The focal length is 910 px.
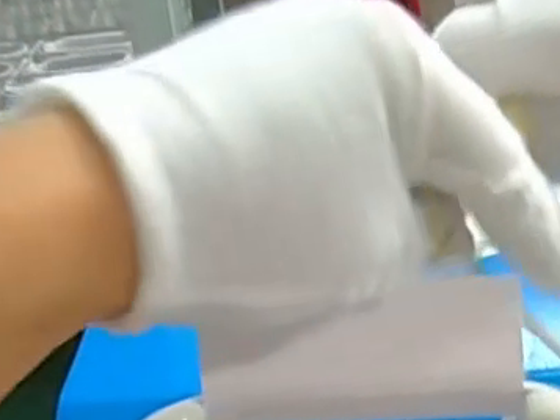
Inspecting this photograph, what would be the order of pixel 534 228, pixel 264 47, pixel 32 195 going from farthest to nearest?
pixel 534 228 → pixel 264 47 → pixel 32 195

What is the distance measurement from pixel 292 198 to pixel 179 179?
22mm

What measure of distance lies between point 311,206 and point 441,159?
0.041 metres

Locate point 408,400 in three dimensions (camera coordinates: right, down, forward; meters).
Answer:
(0.033, 0.049, 0.235)

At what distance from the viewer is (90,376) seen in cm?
35.2

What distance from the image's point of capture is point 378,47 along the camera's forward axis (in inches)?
7.16

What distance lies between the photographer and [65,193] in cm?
15.8

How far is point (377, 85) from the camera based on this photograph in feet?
0.590

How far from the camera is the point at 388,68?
0.594 feet

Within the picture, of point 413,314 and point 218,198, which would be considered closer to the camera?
point 218,198

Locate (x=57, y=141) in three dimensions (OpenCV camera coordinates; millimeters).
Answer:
(-40, -12, 163)

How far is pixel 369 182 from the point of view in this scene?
180 millimetres

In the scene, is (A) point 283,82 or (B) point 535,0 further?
(B) point 535,0

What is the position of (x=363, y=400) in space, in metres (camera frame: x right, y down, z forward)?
(0.022, 0.050, 0.237)

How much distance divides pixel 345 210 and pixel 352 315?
0.182 ft

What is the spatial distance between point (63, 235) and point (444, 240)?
4.27 inches

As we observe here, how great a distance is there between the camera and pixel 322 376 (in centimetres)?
23.3

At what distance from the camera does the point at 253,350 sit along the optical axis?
0.228 meters

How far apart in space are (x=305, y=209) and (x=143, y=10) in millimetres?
454

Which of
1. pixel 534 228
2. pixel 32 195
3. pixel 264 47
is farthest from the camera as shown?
pixel 534 228

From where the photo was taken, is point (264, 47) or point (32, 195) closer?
point (32, 195)

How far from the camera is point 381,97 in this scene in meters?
0.181
